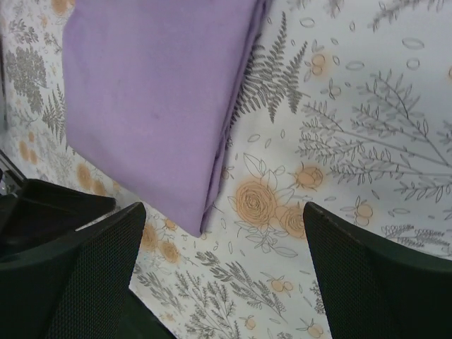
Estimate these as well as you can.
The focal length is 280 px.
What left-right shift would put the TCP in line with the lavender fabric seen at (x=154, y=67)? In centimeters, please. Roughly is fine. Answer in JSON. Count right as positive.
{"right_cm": -6}
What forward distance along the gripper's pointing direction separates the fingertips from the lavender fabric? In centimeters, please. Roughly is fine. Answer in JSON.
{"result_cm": 15}
